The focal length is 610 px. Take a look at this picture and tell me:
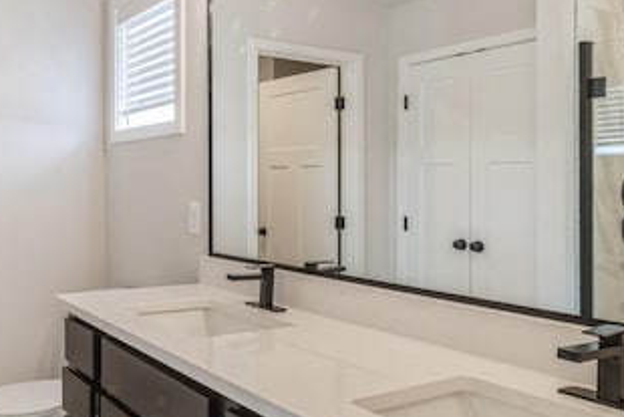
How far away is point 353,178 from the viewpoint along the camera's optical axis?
1.76m

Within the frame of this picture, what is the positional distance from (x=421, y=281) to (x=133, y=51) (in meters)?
1.86

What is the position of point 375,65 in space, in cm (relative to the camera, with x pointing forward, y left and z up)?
(167, -15, 38)

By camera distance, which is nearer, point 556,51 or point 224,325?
point 556,51

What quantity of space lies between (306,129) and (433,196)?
535 mm

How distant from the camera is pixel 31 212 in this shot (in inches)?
108

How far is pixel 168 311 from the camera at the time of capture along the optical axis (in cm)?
190

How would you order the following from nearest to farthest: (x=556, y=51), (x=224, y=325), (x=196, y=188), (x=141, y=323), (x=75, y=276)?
(x=556, y=51), (x=141, y=323), (x=224, y=325), (x=196, y=188), (x=75, y=276)

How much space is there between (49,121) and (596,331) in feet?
8.22

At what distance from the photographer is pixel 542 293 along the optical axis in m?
1.35

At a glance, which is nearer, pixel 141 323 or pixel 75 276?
pixel 141 323

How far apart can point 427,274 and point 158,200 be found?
1.42 metres

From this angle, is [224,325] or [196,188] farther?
[196,188]

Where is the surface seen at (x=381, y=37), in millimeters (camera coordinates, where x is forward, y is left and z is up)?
(1659, -169, 451)

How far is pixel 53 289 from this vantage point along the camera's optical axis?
9.29 feet

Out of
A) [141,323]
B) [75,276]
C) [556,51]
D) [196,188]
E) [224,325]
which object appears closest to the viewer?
[556,51]

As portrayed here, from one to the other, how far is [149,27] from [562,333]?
6.84ft

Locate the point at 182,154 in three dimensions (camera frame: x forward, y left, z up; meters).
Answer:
(2.44, 0.54, 0.22)

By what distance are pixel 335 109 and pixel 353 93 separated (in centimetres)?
9

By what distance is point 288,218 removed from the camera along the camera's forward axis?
6.56ft

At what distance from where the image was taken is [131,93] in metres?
2.79

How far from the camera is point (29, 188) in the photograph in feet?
8.99

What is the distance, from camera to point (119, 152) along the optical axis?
287 cm
